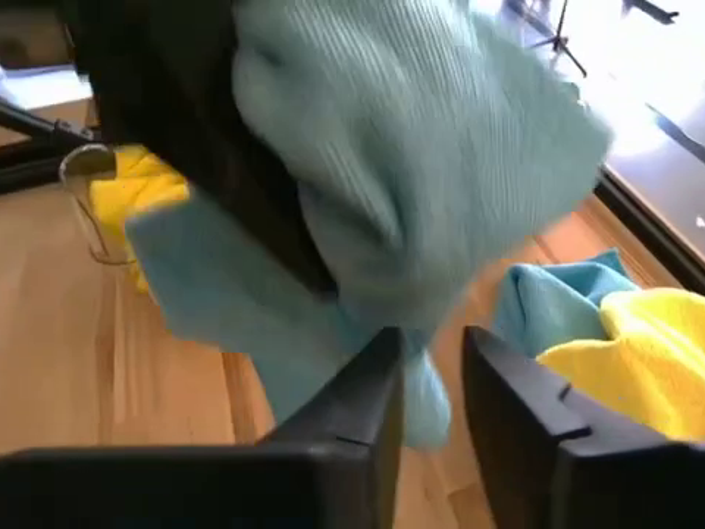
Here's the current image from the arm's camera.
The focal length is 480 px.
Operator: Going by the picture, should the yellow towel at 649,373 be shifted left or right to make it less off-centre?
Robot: Left.
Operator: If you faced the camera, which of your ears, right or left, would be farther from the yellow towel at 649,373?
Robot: Right.
